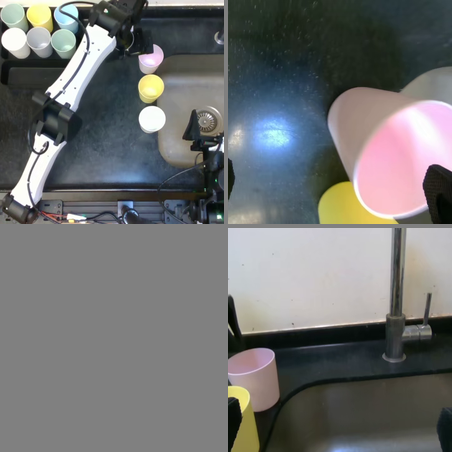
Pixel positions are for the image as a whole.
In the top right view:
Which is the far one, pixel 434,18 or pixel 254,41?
Pixel 434,18
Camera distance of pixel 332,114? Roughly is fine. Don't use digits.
Seventeen centimetres
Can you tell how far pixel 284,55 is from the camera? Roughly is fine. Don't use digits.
Fifteen centimetres
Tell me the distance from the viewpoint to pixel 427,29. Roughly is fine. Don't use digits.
Nineteen centimetres
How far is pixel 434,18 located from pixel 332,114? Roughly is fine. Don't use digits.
Thirteen centimetres
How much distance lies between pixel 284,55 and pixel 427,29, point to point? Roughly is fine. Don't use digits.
Thirteen centimetres
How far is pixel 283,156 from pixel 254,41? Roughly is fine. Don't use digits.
Ten centimetres
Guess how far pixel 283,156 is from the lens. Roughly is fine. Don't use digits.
Eighteen centimetres
